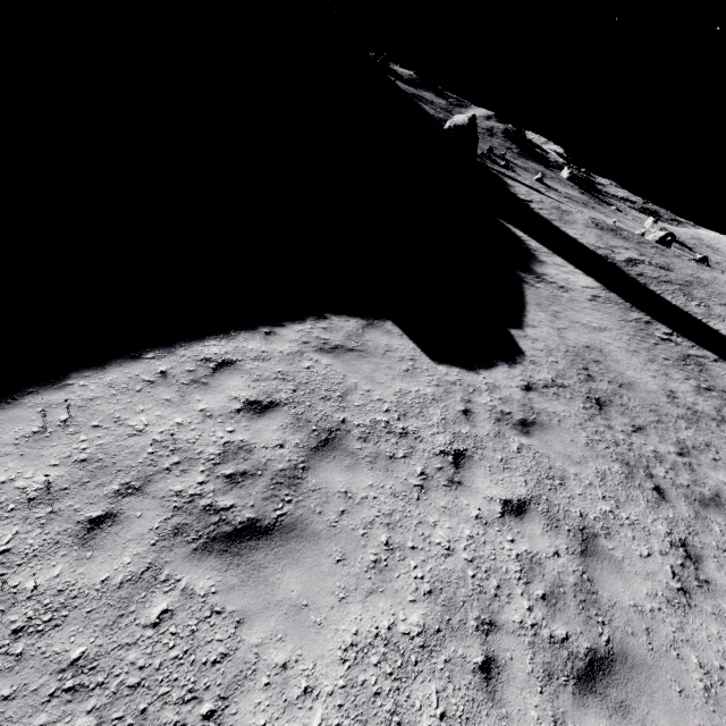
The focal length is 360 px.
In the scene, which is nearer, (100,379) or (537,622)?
(537,622)

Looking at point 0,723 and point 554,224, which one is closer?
point 0,723

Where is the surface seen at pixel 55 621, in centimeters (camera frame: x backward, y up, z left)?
(-294, -209, 249)

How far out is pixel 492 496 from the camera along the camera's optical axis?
5.53 m

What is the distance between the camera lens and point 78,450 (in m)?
4.10

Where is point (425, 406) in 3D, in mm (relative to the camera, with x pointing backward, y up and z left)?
(-6793, -817, -1178)

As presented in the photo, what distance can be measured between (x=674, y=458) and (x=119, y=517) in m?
10.8

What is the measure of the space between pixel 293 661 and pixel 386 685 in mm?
872

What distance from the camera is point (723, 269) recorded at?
6406 cm

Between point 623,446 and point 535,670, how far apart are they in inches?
239

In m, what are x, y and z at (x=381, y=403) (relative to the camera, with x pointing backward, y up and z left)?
(-6.45, -0.72, -0.33)

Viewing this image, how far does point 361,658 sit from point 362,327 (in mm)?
6203

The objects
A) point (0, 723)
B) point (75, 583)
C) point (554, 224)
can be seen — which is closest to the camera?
point (0, 723)

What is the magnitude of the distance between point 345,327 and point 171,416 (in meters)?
4.26

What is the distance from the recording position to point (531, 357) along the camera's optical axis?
10234mm

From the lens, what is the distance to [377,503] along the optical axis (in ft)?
15.7

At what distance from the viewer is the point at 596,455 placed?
7434 mm

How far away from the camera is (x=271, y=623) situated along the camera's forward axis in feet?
11.1

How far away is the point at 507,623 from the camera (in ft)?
13.3

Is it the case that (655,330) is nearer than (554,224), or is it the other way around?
(655,330)

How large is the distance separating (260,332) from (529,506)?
5486mm

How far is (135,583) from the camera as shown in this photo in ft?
10.8

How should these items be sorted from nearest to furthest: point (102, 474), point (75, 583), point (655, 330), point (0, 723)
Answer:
point (0, 723)
point (75, 583)
point (102, 474)
point (655, 330)
